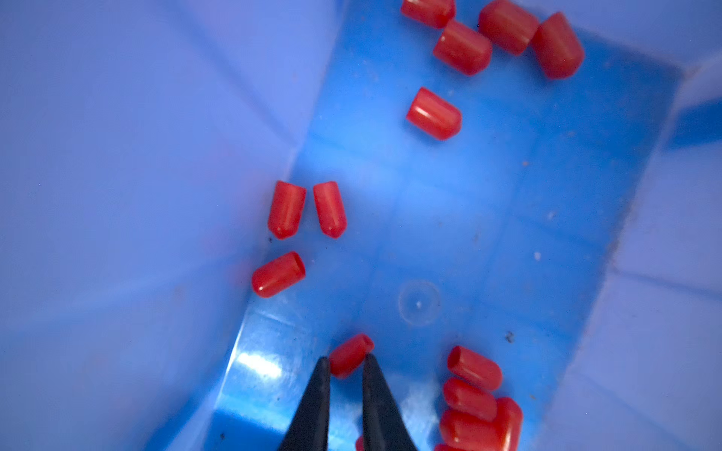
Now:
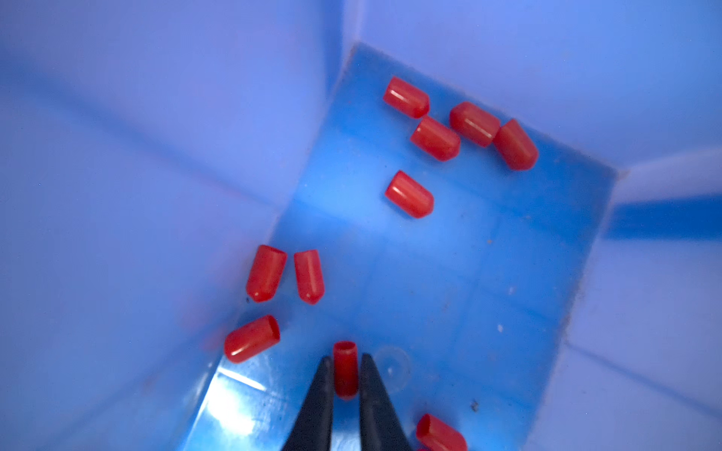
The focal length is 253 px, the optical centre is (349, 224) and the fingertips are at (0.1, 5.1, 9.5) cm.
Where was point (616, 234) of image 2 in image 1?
[678, 144]
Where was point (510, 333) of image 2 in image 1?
[548, 263]
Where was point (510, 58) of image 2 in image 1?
out of view
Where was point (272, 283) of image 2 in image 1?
[293, 220]
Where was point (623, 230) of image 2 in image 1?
[686, 138]
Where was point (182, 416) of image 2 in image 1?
[214, 346]
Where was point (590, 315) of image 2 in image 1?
[642, 237]
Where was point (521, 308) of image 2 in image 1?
[561, 235]
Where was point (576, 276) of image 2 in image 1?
[627, 197]
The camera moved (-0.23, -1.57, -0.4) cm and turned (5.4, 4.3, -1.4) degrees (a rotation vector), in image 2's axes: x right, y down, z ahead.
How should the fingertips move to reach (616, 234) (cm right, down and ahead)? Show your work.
Match in image 1: (678, 144)
Lens distortion: small, but non-square pixels can throw off triangulation
Depth ≈ 10.0 cm
Right of the camera = (x − centre x) × depth ÷ focal length = (616 − 349) × 10.0 ÷ 253 = 10.6 cm
Down from the camera = (y − centre y) × depth ÷ focal length = (234 − 224) × 10.0 ÷ 253 = 0.4 cm
Offset = (right, down, depth) − fingertips = (10.6, 0.4, 10.0) − (0.1, 5.1, 9.5) = (10.5, -4.7, 0.5) cm
Would closing now pinch that exact spot? no
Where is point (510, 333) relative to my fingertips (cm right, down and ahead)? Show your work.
Match in image 1: (548, 263)
Lens distortion: small, but non-square pixels can throw off triangulation
Depth ≈ 10.6 cm
Right of the camera ≈ 6.8 cm
Down from the camera ≈ 4.3 cm
Offset = (right, down, depth) − fingertips = (6.8, 4.3, 10.6) − (0.1, 5.1, 9.5) = (6.7, -0.8, 1.1) cm
Would closing now pinch that exact spot? no
